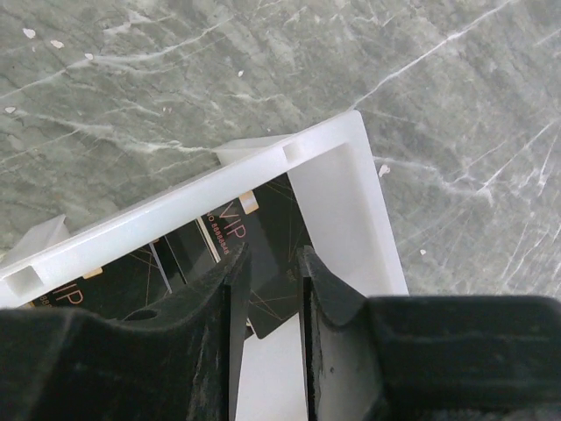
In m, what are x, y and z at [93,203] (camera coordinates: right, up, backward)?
(-0.099, 0.003, -0.175)

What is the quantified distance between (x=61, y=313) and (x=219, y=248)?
0.149m

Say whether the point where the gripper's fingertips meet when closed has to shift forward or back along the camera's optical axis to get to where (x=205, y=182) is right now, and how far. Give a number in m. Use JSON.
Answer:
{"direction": "back", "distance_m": 0.037}

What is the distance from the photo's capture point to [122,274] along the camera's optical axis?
16.8 centimetres

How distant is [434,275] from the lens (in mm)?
277

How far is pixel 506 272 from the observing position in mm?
311

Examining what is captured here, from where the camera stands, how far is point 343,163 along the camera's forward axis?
0.470 ft

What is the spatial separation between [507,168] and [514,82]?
0.224 feet

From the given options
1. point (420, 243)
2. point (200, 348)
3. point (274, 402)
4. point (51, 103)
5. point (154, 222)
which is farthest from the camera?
point (420, 243)

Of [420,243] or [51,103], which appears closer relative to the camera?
[51,103]

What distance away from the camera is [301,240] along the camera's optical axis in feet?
0.677

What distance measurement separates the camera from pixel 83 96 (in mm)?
165

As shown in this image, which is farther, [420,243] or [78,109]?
[420,243]

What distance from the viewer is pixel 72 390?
3.4 cm

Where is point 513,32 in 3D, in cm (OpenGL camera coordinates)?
(17.3, 13.4, -26.0)

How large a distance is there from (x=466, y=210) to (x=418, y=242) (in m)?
0.052

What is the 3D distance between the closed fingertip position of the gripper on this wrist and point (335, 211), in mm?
36

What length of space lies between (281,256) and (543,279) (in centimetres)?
29.0

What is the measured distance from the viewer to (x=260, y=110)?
199mm

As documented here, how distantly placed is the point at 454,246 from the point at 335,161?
0.598ft

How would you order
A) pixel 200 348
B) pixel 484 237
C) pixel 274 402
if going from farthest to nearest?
pixel 484 237 → pixel 274 402 → pixel 200 348

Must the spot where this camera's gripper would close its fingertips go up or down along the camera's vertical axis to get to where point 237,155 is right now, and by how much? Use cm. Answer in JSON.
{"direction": "up", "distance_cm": 4.2}

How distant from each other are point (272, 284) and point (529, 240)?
0.853ft

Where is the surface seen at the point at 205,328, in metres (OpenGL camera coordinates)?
(-0.017, -0.025, -0.073)

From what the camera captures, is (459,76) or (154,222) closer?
(154,222)

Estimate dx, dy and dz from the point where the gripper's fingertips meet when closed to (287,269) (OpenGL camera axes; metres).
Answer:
(0.003, -0.019, -0.054)

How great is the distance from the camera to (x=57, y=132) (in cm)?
16.4
